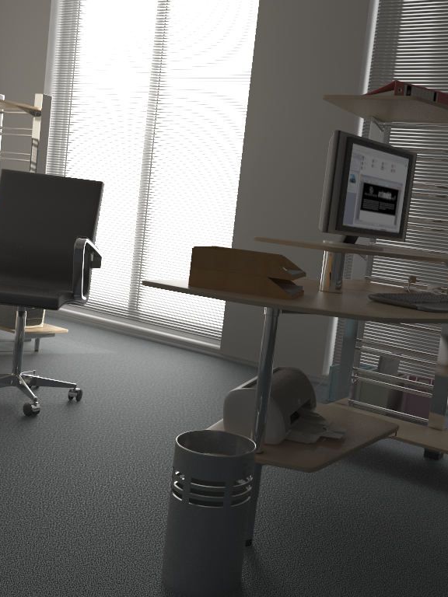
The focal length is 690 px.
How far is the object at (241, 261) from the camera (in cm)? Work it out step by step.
Edge pixels: (191, 256), (304, 271)
Physical size ~ 34.9 cm
Size in the image = sqrt((304 - 191)**2 + (271 - 256)**2) = 114 px
Distance from the camera = focal length * physical size / size in the image = 690 * 34.9 / 114 = 211.2 cm
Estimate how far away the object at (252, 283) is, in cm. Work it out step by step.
Edge pixels: (189, 276), (303, 292)
Physical size ~ 35.0 cm
Size in the image = sqrt((303 - 189)**2 + (292 - 276)**2) = 115 px
Distance from the camera = focal length * physical size / size in the image = 690 * 35.0 / 115 = 210.0 cm
